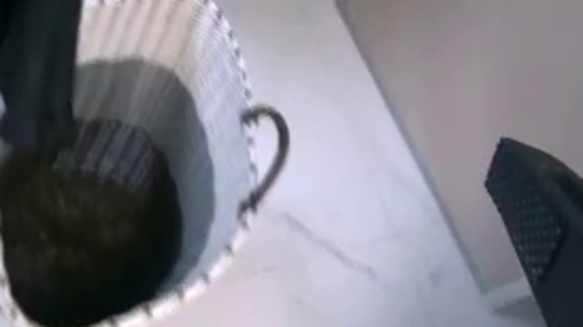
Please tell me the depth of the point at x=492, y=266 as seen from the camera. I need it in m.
1.60m

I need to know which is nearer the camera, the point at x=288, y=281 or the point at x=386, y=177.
the point at x=288, y=281

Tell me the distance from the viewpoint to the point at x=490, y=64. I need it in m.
1.54m

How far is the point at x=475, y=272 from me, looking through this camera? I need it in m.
1.63m

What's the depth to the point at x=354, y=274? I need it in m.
1.48m

